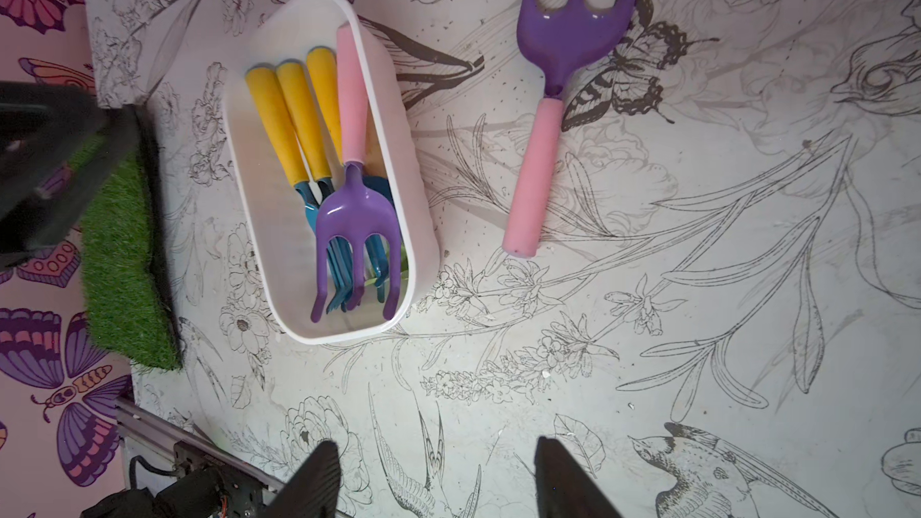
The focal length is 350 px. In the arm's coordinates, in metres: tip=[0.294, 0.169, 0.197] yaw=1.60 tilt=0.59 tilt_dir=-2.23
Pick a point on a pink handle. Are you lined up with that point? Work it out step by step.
Pink handle: pixel (526, 218)
Where the gripper would land: (555, 313)
Error right in the image ≈ -0.018 m
Error up in the image ≈ 0.067 m
Image right, in the arm's axes = (cos(yaw), sin(yaw)) = (cos(1.60), sin(1.60)) = (-0.029, 1.000)
Image up, in the arm's axes = (-sin(yaw), cos(yaw)) = (-1.000, -0.029)
Move = error right × image right + error up × image up = -0.018 × (-0.029, 1.000) + 0.067 × (-1.000, -0.029) = (-0.066, -0.020) m
Goal = tip + move = (0.294, 0.169) + (-0.066, -0.020) = (0.228, 0.149) m
Length of the move = √((-0.066)² + (-0.020)²) = 0.069 m
Lined up (within 0.02 m)? 0.069 ≥ 0.02, so no
